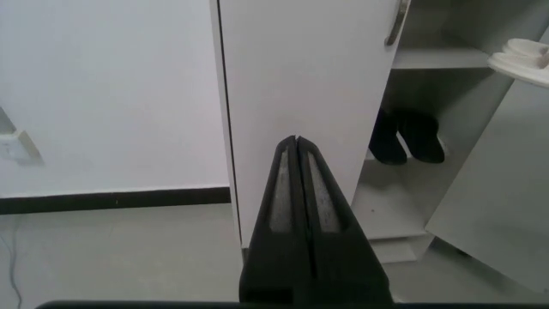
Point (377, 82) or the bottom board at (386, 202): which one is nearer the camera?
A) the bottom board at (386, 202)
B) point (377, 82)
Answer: B)
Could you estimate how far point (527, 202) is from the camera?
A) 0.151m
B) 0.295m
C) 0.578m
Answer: C)
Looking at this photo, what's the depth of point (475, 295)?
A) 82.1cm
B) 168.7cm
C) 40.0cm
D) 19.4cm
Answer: A)
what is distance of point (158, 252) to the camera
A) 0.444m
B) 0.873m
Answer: B)
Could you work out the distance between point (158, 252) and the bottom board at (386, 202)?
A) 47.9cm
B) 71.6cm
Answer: B)
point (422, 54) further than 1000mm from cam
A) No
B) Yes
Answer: A)
